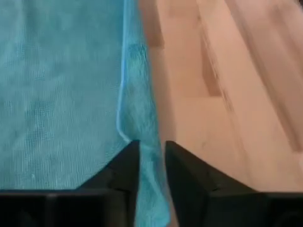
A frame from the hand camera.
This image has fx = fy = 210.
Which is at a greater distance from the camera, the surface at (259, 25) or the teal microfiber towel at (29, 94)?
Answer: surface at (259, 25)
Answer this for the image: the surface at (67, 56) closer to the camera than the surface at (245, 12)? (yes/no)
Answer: Yes
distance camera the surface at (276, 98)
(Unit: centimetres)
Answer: 19.4
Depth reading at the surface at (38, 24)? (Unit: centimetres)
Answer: 21.0
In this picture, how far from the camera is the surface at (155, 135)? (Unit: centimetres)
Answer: 15.8
